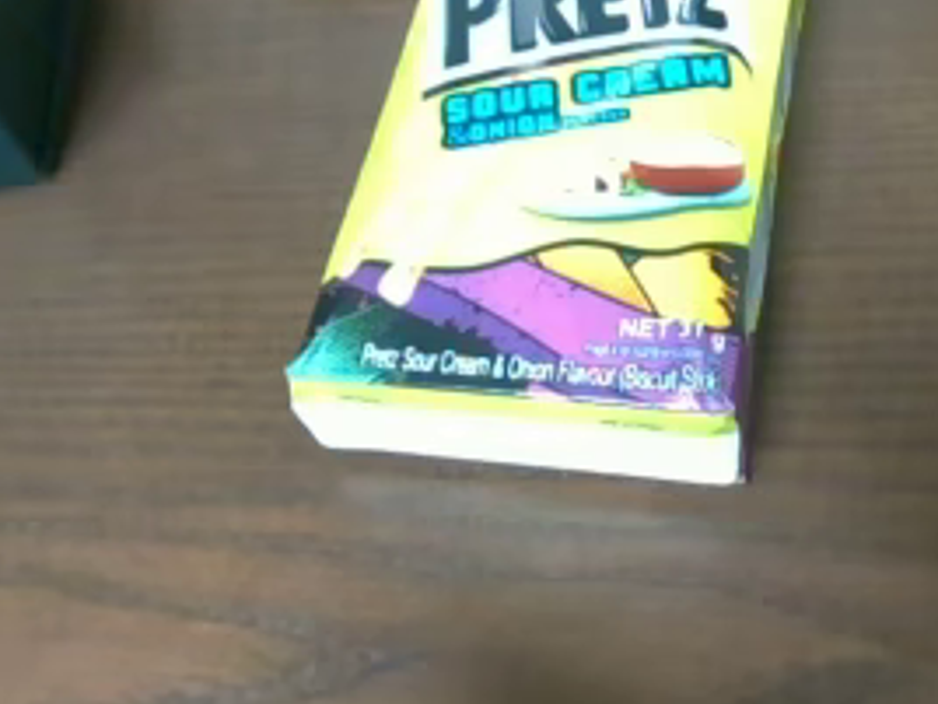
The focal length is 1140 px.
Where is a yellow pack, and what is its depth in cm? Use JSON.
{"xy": [544, 285], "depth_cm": 18.9}
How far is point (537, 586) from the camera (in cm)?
19.5
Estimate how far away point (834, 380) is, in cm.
20.6
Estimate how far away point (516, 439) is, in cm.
19.2
